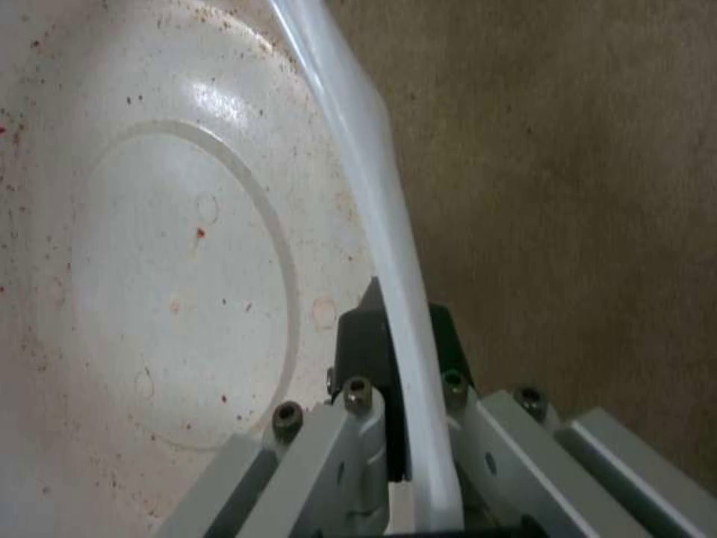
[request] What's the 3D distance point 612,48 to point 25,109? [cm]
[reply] approximately 71.5 cm
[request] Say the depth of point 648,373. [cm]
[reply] approximately 66.9 cm
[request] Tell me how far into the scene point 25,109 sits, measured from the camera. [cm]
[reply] approximately 15.1 cm
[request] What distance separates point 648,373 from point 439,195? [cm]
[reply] approximately 45.7 cm
